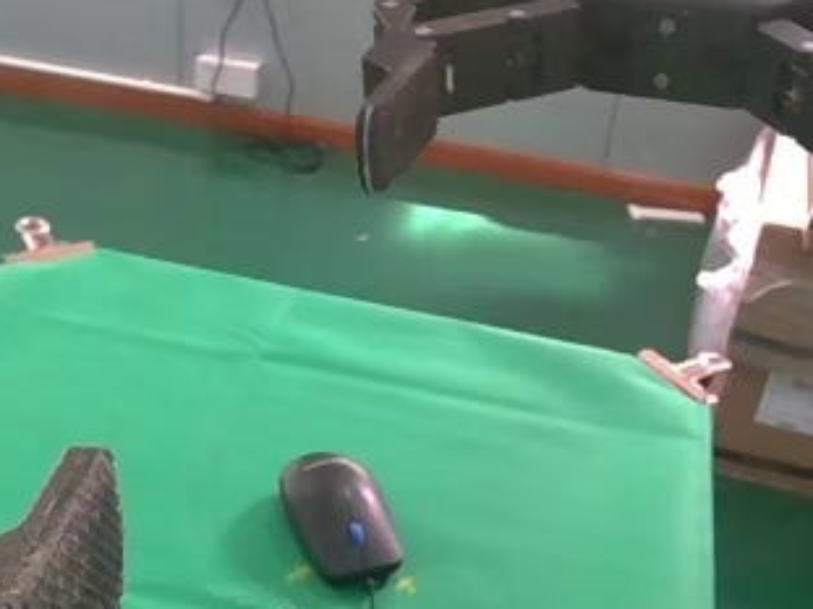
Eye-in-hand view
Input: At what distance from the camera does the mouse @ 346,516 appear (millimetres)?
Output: Looks like 698 millimetres.
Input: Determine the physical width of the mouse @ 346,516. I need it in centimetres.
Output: 5.9 centimetres, roughly.
